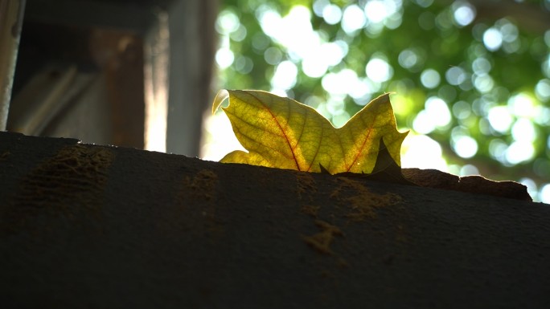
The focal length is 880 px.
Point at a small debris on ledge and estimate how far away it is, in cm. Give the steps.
Position in the image: (467, 183)
Edge pixels: (403, 173), (530, 196)
Apparent span = √((530 − 403)² + (196 − 173)²) = 129 px
Actual span ≈ 7.4 cm
Depth = focal length × actual span / apparent span = 880 × 7.4 / 129 = 50.5 cm
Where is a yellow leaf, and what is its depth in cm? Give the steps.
Position in the image: (307, 133)
Edge pixels: (212, 111), (400, 144)
Apparent span = √((400 − 212)² + (144 − 111)²) = 191 px
Actual span ≈ 11.2 cm
Depth = focal length × actual span / apparent span = 880 × 11.2 / 191 = 51.6 cm
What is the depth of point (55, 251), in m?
0.41
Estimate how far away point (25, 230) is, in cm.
42.4
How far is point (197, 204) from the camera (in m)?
0.46
